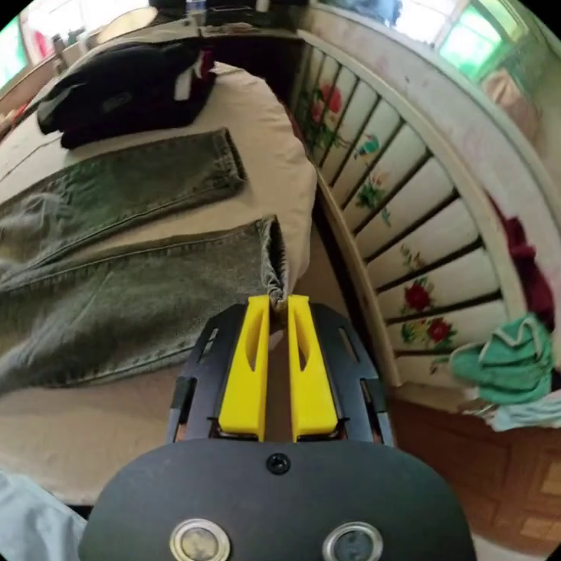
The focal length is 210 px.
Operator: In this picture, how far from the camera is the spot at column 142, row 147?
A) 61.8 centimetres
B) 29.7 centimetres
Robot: B
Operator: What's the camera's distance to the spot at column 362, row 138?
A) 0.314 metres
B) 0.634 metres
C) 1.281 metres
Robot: B
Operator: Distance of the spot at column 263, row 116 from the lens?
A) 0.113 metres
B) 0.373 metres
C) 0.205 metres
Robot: B
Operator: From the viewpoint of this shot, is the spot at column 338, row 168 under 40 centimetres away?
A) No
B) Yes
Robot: A
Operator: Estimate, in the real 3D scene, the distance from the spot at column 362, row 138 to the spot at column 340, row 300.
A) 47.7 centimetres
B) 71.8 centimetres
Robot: B
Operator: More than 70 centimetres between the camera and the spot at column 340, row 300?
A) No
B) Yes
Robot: B
